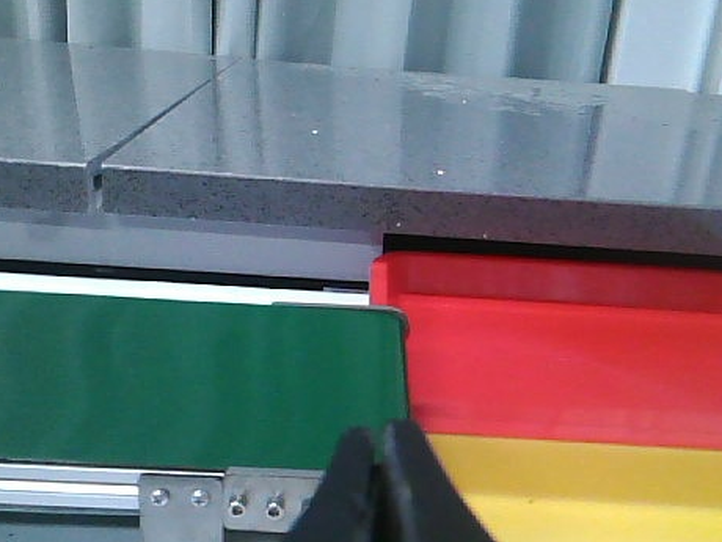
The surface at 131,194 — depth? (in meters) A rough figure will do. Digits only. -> 0.60
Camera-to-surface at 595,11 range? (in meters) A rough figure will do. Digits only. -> 1.14
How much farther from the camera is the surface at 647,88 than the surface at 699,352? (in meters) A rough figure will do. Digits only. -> 0.56
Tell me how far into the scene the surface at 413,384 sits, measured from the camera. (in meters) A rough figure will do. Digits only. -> 0.50
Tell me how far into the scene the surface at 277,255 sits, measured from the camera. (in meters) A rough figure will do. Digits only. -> 0.63
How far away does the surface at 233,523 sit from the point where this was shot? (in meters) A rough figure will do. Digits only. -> 0.31
